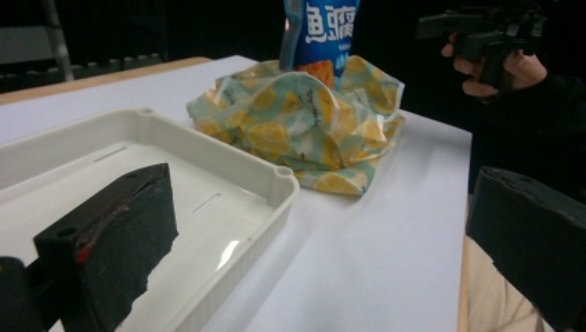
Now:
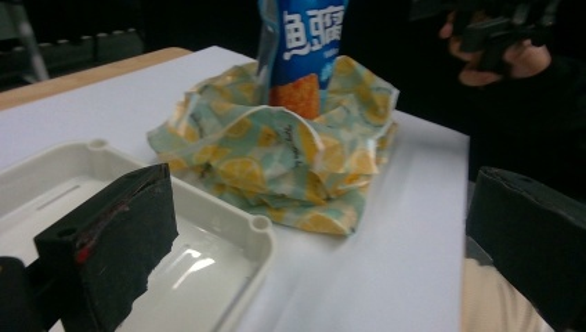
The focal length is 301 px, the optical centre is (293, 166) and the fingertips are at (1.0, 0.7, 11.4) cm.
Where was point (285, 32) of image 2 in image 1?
[307, 19]
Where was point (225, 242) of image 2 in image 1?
[251, 194]
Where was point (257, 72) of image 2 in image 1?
[279, 67]
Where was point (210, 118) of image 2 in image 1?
[241, 92]
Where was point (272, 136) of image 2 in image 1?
[295, 102]
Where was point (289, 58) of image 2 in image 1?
[310, 42]
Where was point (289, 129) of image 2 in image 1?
[310, 92]
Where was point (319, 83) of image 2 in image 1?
[334, 71]
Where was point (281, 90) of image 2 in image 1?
[302, 69]
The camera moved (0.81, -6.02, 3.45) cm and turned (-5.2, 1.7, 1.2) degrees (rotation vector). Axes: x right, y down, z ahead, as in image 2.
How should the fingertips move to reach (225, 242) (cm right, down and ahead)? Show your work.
In image 1: (251, 194)
Lens distortion: small
With the camera's turn undone = (251, 194) rotated by (5.2, -1.7, -1.2) degrees = (242, 168)
Disparity in y = 168 - 242 = -74 px
Pixels from centre = 168 - 166 = 2 px
Depth = (focal length * move down - pixels from centre * move ahead) / disparity = (301 * (-6.02) - 2 * 3.45) / (-74) = (-1812.02 - 6.9) / (-74) = -1818.92 / (-74) = 24.6 cm
Right of the camera = (x - centre x) * depth / focal length = (225 - 293) * 24.6 / 301 = -5.6 cm
Down from the camera = (y - centre y) * depth / focal length = (242 - 166) * 24.6 / 301 = 6.2 cm
Offset = (right, down, depth) - fingertips = (-5.6, 6.2, 24.6) - (1.0, 0.7, 11.4) = (-6.6, 5.5, 13.2) cm
Between the fingers? no
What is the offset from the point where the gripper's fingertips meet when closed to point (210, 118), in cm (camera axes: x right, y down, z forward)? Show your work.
In image 1: (241, 92)
Lens distortion: small
With the camera's turn undone = (241, 92) rotated by (5.2, -1.7, -1.2) degrees = (228, 63)
Disparity in y = 63 - 118 = -55 px
Pixels from centre = 63 - 166 = -103 px
Depth = (focal length * move down - pixels from centre * move ahead) / disparity = (301 * (-6.02) - (-103) * 3.45) / (-55) = (-1812.02 - (-355.35)) / (-55) = -1456.67 / (-55) = 26.5 cm
Right of the camera = (x - centre x) * depth / focal length = (210 - 293) * 26.5 / 301 = -7.3 cm
Down from the camera = (y - centre y) * depth / focal length = (118 - 166) * 26.5 / 301 = -4.2 cm
Offset = (right, down, depth) - fingertips = (-7.3, -4.2, 26.5) - (1.0, 0.7, 11.4) = (-8.3, -4.9, 15.1) cm
Between the fingers? no
